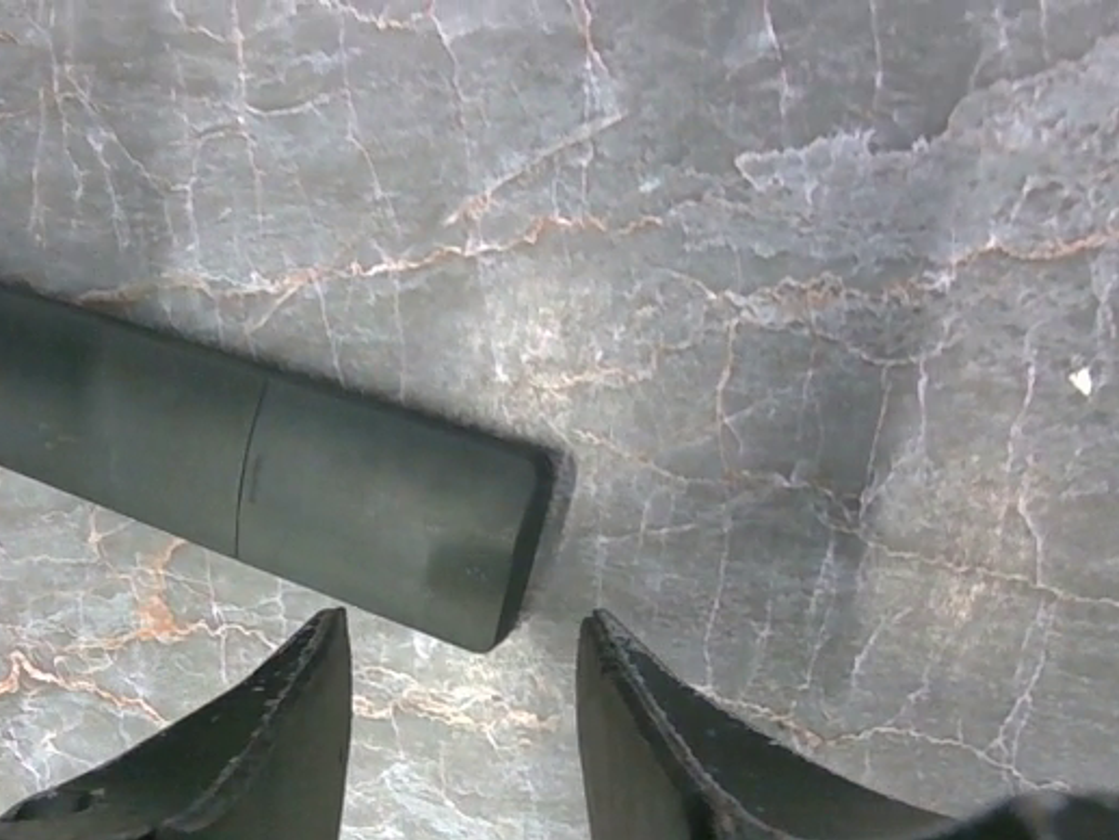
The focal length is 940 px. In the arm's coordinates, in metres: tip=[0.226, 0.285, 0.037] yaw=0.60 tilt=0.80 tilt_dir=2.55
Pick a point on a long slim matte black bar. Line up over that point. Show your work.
Long slim matte black bar: at (379, 503)
Where the gripper would land: (499, 603)
Offset right in the picture: about -0.023 m
Offset up in the picture: about 0.017 m
Picture right, in the arm's axes = (cos(yaw), sin(yaw)) = (cos(0.60), sin(0.60)) = (0.825, 0.565)
Picture up, in the arm's axes = (-sin(yaw), cos(yaw)) = (-0.565, 0.825)
Move = offset right * picture right + offset up * picture up = -0.023 * (0.825, 0.565) + 0.017 * (-0.565, 0.825) = (-0.029, 0.001) m
Target = tip + move = (0.226, 0.285) + (-0.029, 0.001) = (0.197, 0.286) m
Length of the move = sqrt((-0.029)^2 + 0.001^2) = 0.029 m
Lined up to begin with (within 0.02 m)? 0.029 >= 0.02, so no
